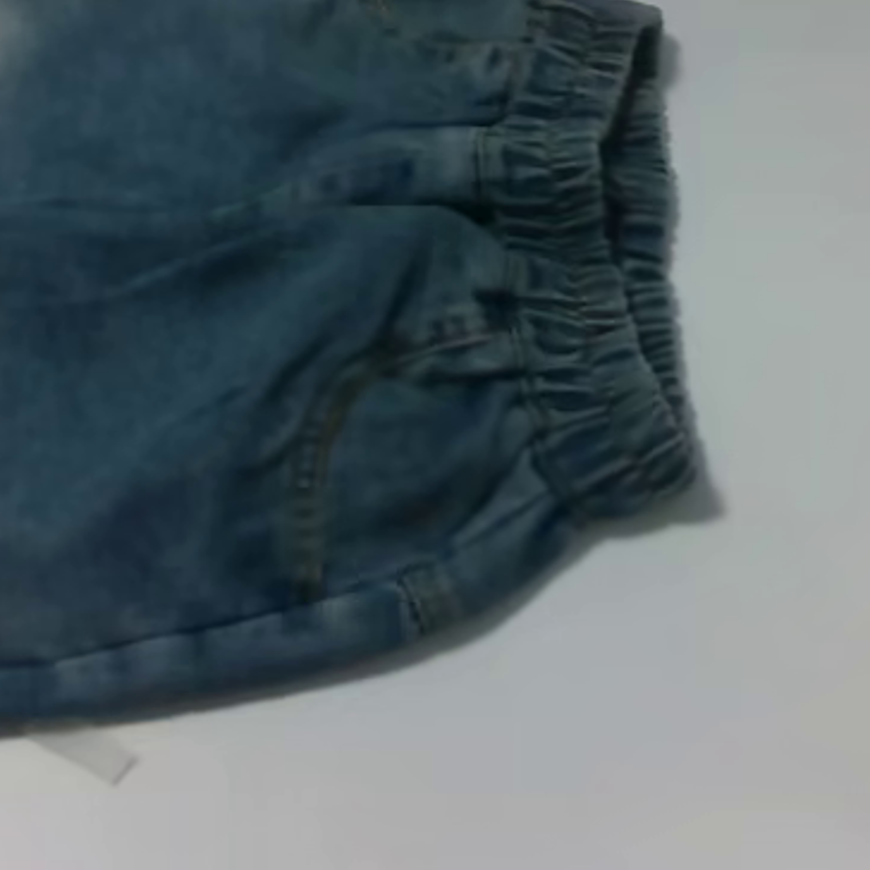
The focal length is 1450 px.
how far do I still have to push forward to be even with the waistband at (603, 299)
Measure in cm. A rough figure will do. 34 cm
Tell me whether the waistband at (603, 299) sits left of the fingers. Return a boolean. False
